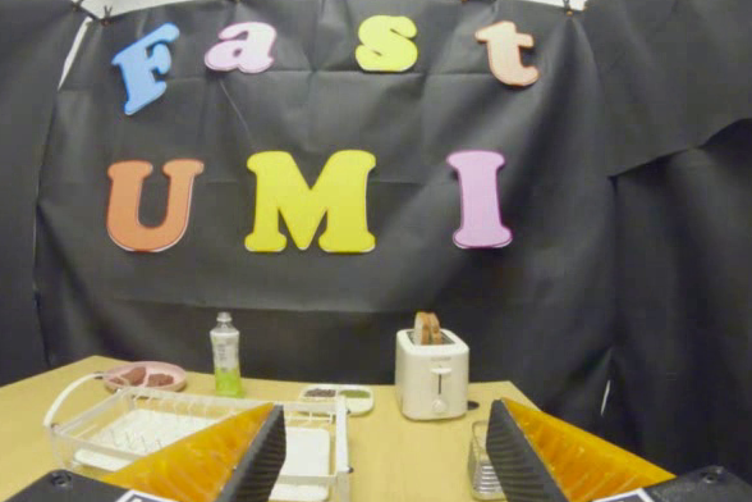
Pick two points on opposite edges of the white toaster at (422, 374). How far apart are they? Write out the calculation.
Physical span ~ 13.7 cm
Opposite edges: (395, 374), (467, 374)
Span in the image = 467 - 395 = 72 px
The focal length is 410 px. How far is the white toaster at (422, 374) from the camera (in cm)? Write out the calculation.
Depth = focal length * physical span / span in the image = 410 * 13.7 / 72 = 78.0 cm
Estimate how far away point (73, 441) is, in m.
0.363
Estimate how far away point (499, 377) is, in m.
1.123
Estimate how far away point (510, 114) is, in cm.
118.5
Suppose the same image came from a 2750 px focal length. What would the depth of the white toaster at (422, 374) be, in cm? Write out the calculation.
Depth = focal length * physical span / span in the image = 2750 * 13.7 / 72 = 523.3 cm
